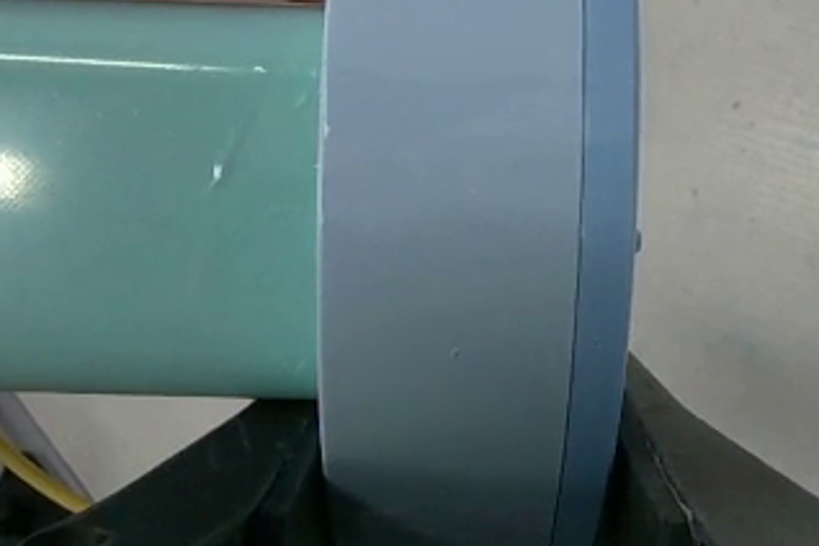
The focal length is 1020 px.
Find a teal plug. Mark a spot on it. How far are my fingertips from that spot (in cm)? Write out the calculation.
Where the fingertips would meet: at (472, 351), depth ≈ 14.9 cm
Teal plug: at (114, 148), depth ≈ 9.9 cm
Forward = object depth − fingertip depth = 9.9 − 14.9 = -5.0 cm
Right of the fingertips ≈ -3.5 cm
Down from the fingertips ≈ -2.6 cm
Straight-line distance = √(forward² + right² + down²) = √((-5.0)² + (-3.5)² + (-2.6)²) = 6.6 cm
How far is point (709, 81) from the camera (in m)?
0.340
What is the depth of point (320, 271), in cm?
9.1
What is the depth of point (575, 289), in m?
0.092
